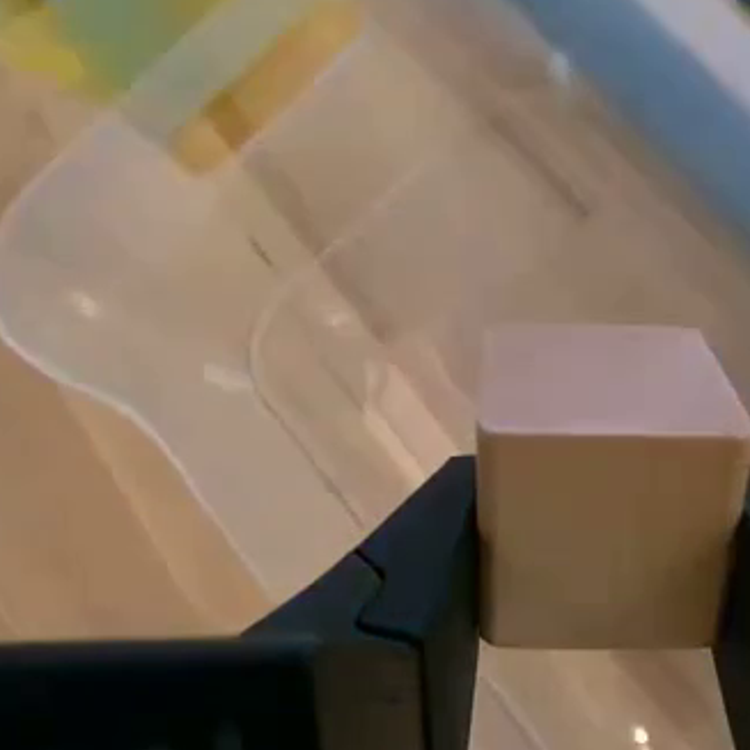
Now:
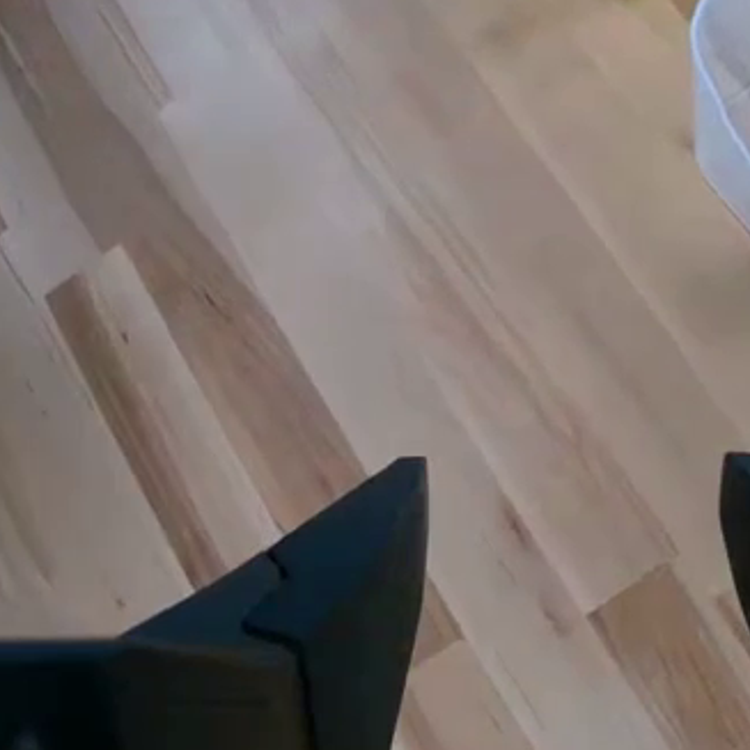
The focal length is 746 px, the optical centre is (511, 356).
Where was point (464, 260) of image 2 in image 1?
out of view
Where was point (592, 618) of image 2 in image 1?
out of view
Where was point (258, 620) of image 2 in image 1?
on the gripper
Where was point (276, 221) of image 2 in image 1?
out of view
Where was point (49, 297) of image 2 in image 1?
out of view
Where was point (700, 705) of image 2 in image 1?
out of view
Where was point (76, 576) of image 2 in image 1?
out of view
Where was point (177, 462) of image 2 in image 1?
out of view
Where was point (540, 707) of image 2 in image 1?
out of view
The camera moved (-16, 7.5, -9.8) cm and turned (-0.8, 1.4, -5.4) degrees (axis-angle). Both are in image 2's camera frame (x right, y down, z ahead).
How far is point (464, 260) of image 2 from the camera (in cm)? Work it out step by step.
Same point in image 1: out of view, so can't triangulate
Depth by eye ≈ 31.9 cm
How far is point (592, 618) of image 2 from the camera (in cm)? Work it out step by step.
Same point in image 1: out of view, so can't triangulate
Depth by eye ≈ 28.9 cm
